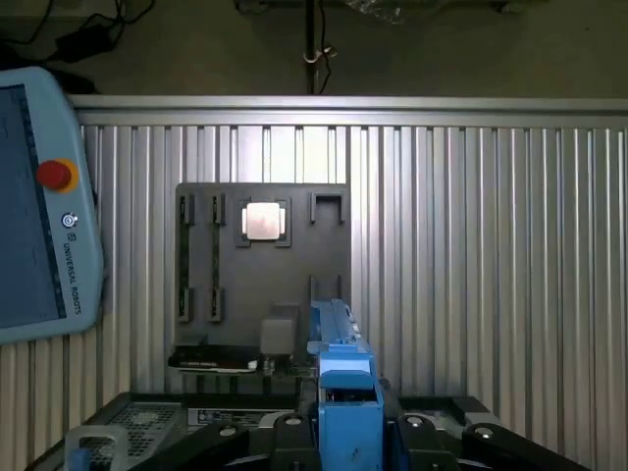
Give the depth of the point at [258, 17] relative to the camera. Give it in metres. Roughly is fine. Its depth is about 1.31 metres.
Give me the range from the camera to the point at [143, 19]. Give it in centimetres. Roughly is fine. Roughly 129 centimetres from the viewpoint.
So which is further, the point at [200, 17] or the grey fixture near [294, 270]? I'd go with the point at [200, 17].
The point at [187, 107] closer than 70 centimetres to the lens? Yes
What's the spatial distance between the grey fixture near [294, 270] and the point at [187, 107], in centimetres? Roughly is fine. Estimated: 23 centimetres.
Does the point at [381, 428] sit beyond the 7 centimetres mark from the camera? Yes
